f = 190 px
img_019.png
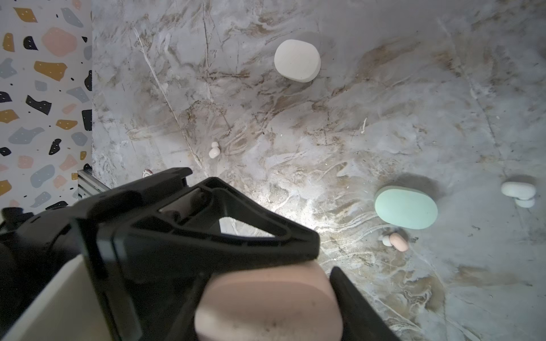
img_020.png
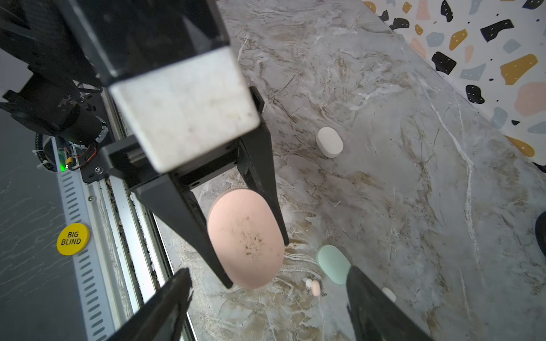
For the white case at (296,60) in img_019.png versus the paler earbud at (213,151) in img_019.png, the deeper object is the paler earbud.
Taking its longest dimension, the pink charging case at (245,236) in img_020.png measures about 0.058 metres.
